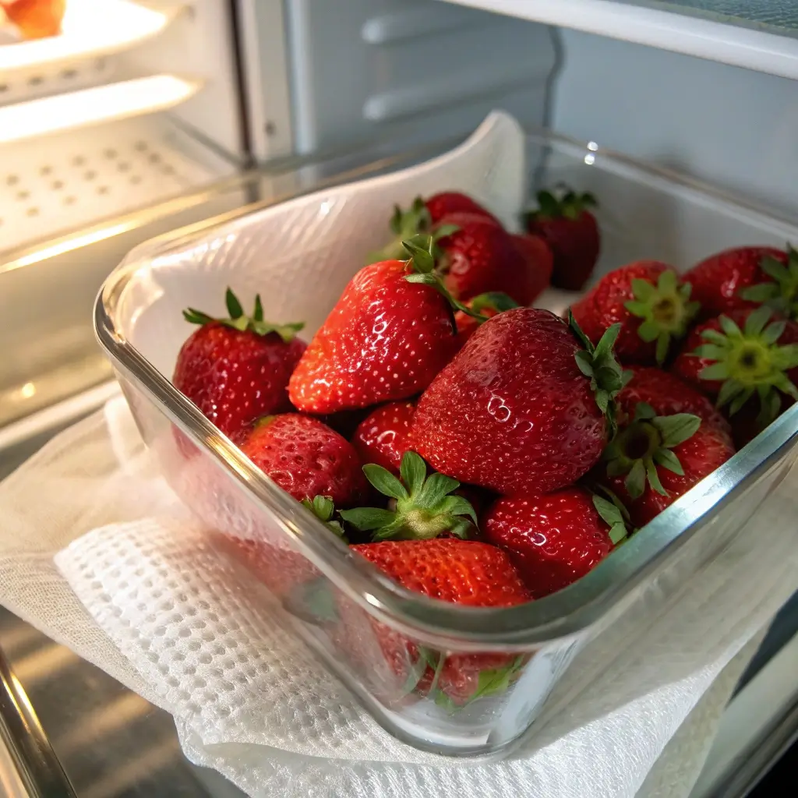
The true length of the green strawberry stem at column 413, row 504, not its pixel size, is 2.9 cm.
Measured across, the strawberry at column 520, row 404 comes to 3.9 cm.
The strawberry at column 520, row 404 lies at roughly 26.8 cm from the camera.
